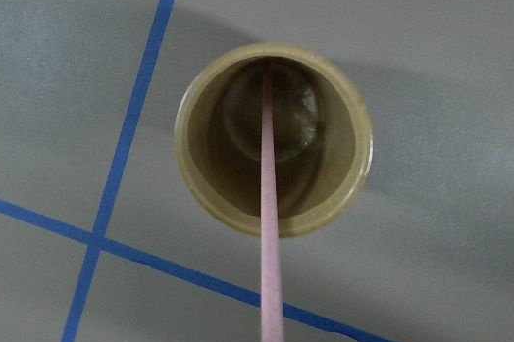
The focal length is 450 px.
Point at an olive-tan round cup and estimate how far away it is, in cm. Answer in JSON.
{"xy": [200, 157], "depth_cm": 21.0}
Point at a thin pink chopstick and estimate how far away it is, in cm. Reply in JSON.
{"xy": [267, 202], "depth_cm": 19.6}
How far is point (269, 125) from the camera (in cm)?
24.3
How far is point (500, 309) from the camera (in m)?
0.310
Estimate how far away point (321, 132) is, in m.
0.283
